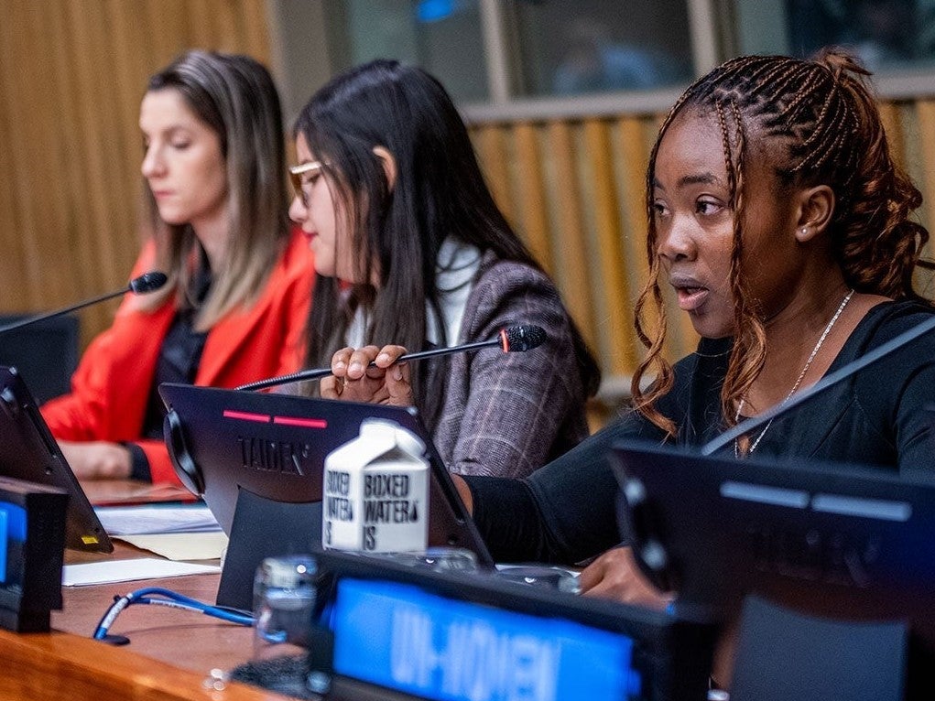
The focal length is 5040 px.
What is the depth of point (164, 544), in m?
4.351
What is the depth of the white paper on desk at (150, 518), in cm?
449.3
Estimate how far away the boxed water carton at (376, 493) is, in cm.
382.1
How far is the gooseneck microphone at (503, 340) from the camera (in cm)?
422.1
